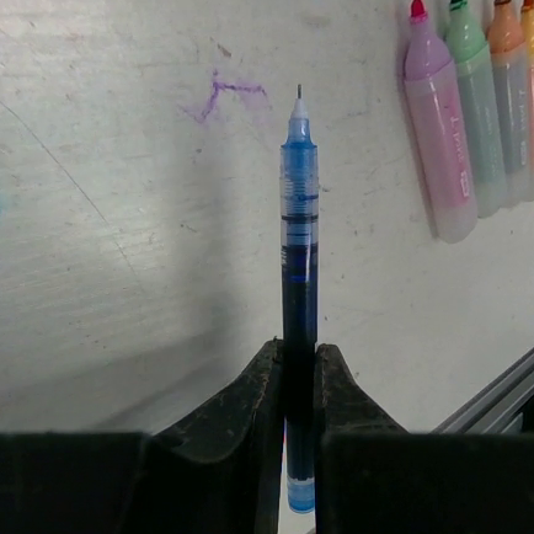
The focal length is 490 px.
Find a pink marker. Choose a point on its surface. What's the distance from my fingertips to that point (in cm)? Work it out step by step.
Where the fingertips would meet: at (302, 354), depth: about 14.9 cm
Pink marker: at (430, 67), depth: about 18.2 cm
Forward = object depth - fingertip depth = 18.2 - 14.9 = 3.3 cm
Right of the fingertips: about 4.7 cm
Down from the fingertips: about -10.5 cm
Distance = sqrt(forward^2 + right^2 + down^2) = sqrt(3.3^2 + 4.7^2 + (-10.5)^2) = 12.0 cm
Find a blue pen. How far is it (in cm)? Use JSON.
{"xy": [298, 153], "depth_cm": 11.1}
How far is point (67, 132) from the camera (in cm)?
11.4
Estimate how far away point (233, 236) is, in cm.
15.4
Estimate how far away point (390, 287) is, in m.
0.220
